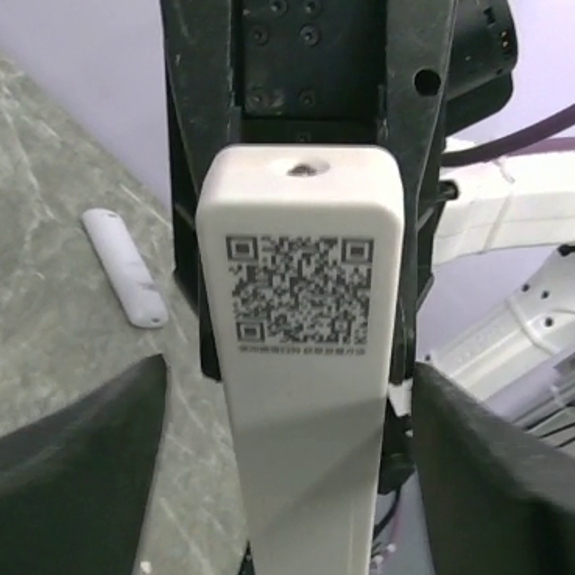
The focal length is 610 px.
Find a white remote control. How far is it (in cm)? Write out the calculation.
Location: (133, 282)
Edges: (108, 275), (142, 259)
Apparent size = sqrt((142 - 108)^2 + (275 - 259)^2) = 38 px
Physical size ≈ 3.7 cm
Depth = focal length * physical size / apparent size = 610 * 3.7 / 38 = 59.4 cm
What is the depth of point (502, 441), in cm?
10.0
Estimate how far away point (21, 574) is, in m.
0.080
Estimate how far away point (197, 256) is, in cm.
18.9
